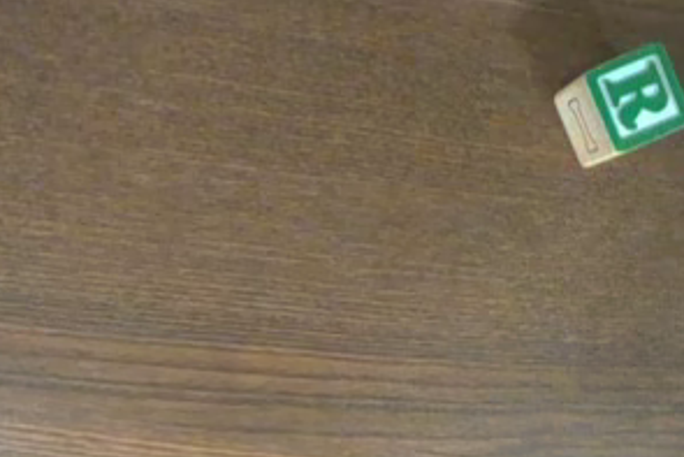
Input: Determine whether the green-faced block located at (636,91) must move left or right to become horizontally centred in the image.
Output: left
Input: Do you think the green-faced block located at (636,91) is narrow enough for the gripper fingers if they open to 0.6 in?
Output: no
